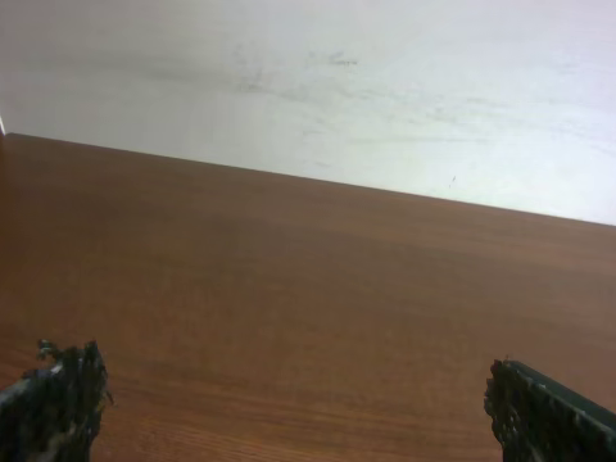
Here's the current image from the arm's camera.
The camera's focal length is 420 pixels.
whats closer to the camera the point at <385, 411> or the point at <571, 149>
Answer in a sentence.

The point at <385, 411> is closer to the camera.

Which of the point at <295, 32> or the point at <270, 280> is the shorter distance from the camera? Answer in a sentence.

The point at <270, 280> is closer to the camera.

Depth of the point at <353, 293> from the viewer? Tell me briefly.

Around 40.8 centimeters.

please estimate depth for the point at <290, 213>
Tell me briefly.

53.5 centimeters.

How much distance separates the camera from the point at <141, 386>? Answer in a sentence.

I'd estimate 28.8 centimeters.

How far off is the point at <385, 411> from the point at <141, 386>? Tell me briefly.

Estimated: 17.2 centimeters.

